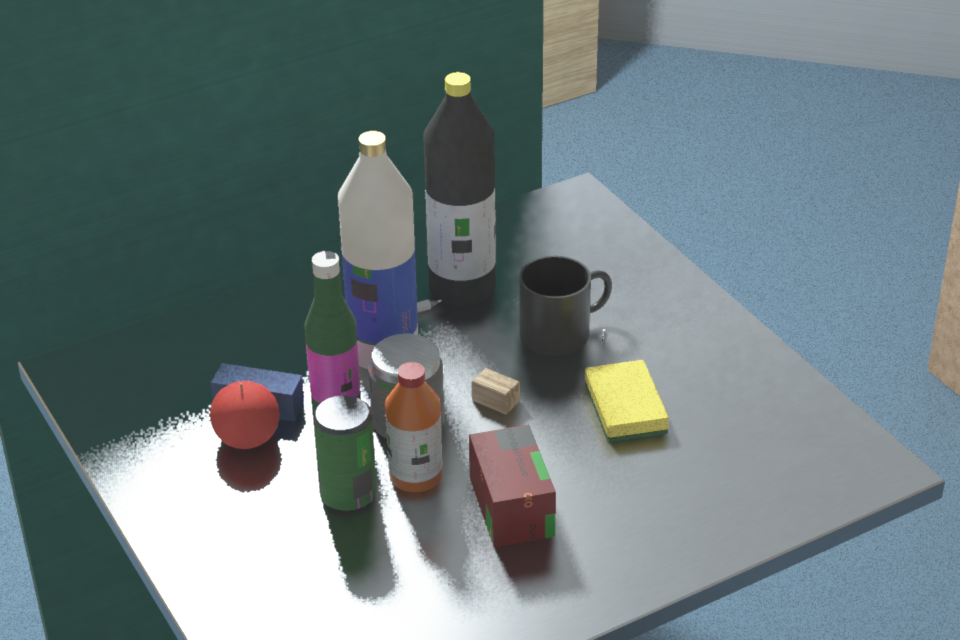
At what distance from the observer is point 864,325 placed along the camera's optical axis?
12.477 feet

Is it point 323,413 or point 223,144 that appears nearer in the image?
point 323,413

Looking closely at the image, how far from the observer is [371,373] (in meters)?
2.161

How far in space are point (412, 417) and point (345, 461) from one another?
88 millimetres

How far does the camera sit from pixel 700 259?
3993 mm

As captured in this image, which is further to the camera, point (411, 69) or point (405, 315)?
point (411, 69)

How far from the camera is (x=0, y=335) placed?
2.469m

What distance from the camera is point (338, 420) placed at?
6.696 ft

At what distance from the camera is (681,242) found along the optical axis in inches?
159.21

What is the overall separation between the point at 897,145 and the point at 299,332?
2.356 meters

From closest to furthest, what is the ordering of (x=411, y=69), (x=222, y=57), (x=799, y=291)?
(x=222, y=57) < (x=411, y=69) < (x=799, y=291)

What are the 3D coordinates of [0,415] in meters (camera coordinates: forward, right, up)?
(2.539, -0.655, -0.131)

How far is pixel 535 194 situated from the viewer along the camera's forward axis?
261.0 centimetres

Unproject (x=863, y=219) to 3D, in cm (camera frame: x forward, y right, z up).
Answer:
(410.5, 84.7, 22.2)

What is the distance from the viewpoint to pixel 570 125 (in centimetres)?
443.3

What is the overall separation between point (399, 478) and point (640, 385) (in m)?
0.324

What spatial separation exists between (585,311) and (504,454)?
0.984ft
